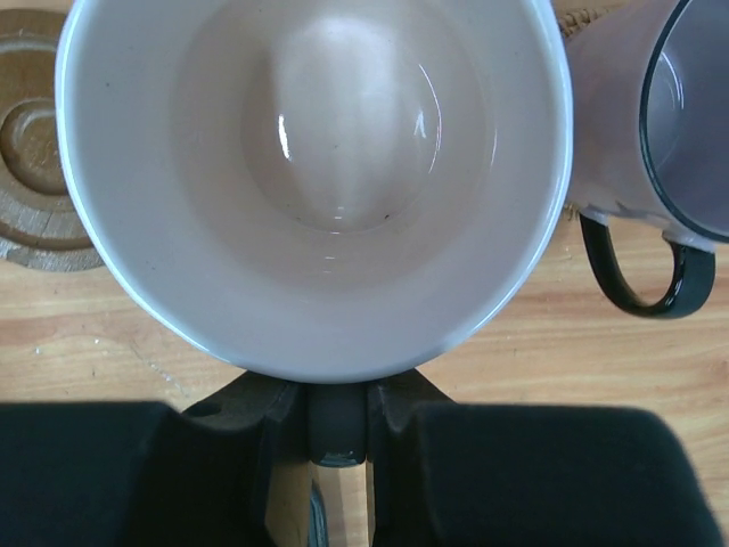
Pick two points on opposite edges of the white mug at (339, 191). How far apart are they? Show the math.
Physical span ≈ 9.0 cm
Endpoints: (70, 191), (565, 191)
Span in pixels = 565 - 70 = 495 px
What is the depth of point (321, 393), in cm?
9.9
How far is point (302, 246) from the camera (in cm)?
12.7
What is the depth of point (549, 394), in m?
0.255
